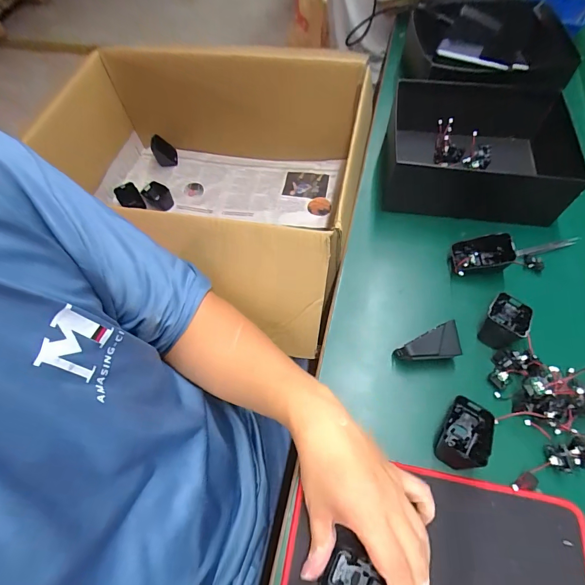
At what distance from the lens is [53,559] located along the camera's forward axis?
229mm

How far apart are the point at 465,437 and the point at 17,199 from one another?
1.435ft

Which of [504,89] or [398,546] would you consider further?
[504,89]

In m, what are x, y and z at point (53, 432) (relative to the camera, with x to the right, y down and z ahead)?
(-0.152, 0.089, 0.230)

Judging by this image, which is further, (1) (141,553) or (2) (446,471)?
(2) (446,471)

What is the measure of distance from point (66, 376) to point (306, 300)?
0.29m

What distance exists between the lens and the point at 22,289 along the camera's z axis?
0.720 ft

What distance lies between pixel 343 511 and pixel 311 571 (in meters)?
0.08

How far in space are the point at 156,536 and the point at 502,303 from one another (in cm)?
44.7

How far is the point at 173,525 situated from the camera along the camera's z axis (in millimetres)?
336

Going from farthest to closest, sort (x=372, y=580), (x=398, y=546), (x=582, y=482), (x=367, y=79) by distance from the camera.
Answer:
(x=367, y=79), (x=582, y=482), (x=372, y=580), (x=398, y=546)

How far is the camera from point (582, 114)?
1.878ft

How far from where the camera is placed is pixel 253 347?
393 mm

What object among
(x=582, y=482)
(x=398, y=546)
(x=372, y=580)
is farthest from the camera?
(x=582, y=482)

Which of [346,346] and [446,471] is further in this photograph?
[346,346]

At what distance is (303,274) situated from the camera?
46.2cm

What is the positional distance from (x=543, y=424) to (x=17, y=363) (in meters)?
0.46

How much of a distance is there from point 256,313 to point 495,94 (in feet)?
1.50

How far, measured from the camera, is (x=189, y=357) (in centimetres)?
39.5

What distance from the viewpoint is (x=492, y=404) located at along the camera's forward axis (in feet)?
1.31

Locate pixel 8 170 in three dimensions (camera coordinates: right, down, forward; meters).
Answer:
(-0.175, -0.075, 0.222)

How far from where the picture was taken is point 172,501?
33.8 centimetres

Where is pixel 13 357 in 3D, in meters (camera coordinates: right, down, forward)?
(-0.165, 0.038, 0.213)
